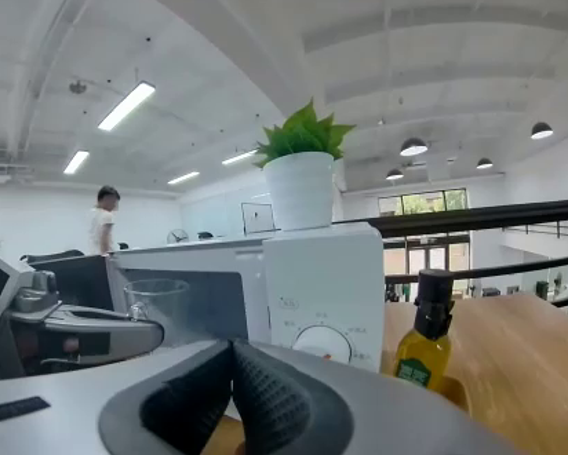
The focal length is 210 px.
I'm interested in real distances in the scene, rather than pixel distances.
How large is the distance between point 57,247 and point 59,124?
3.002 metres

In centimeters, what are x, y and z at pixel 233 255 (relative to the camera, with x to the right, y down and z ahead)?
(-4.9, 2.8, 19.9)

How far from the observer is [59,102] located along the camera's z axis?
6.343 ft

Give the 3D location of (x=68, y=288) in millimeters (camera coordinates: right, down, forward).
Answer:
(-366, 108, 230)

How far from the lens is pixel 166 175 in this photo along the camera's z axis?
556.1cm

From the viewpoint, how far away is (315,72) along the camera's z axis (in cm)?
333.7

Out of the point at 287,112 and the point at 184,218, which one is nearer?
the point at 287,112

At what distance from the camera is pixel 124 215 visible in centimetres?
468.0

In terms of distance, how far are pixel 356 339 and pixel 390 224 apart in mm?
768

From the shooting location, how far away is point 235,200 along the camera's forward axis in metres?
5.838

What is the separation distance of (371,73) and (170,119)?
4.075 m

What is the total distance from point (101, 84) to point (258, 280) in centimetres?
408.6

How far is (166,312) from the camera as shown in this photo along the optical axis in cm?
18.9

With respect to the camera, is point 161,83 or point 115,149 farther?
point 115,149

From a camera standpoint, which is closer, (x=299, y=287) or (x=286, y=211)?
(x=299, y=287)

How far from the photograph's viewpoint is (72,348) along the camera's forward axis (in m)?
0.090

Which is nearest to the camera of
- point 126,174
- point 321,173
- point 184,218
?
point 321,173

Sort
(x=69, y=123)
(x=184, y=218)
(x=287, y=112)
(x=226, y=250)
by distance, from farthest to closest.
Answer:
(x=184, y=218)
(x=69, y=123)
(x=287, y=112)
(x=226, y=250)

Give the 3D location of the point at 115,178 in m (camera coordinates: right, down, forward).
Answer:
(-4.613, -1.449, 4.510)

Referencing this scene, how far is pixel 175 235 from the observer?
5.788 metres

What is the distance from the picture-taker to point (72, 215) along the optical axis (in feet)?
11.836

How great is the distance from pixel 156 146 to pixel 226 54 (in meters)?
4.409

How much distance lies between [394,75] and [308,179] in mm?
4746
